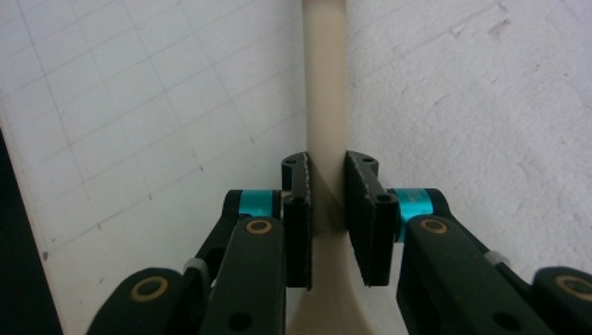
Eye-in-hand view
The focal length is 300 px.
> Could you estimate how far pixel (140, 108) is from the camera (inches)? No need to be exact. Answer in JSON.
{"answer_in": 5}
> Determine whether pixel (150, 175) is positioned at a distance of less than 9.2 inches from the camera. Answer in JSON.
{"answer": true}
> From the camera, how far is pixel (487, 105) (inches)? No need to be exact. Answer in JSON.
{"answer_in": 5}
